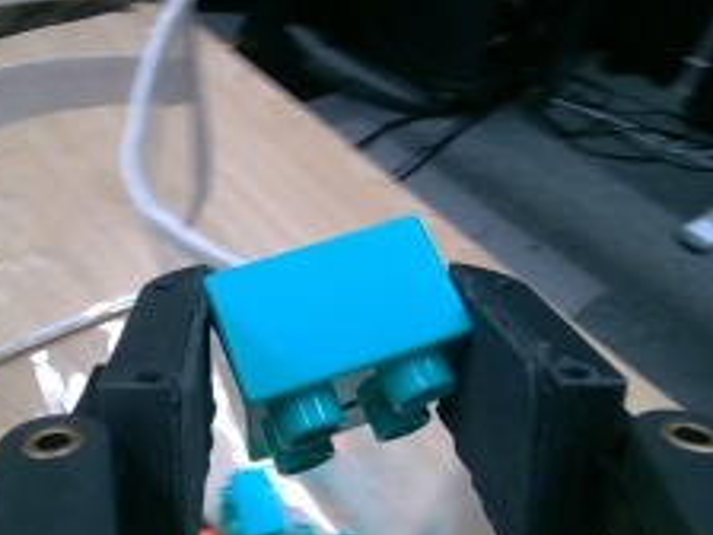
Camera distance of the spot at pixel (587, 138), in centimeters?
180.7 centimeters
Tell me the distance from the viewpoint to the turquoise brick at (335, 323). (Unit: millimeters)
83 millimeters
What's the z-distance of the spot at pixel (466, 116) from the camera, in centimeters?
177.4 centimeters
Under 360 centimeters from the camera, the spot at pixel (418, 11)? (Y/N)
Y
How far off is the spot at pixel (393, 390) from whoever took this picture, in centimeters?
8.4 centimeters
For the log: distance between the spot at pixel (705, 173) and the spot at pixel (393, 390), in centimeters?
190.8 centimeters
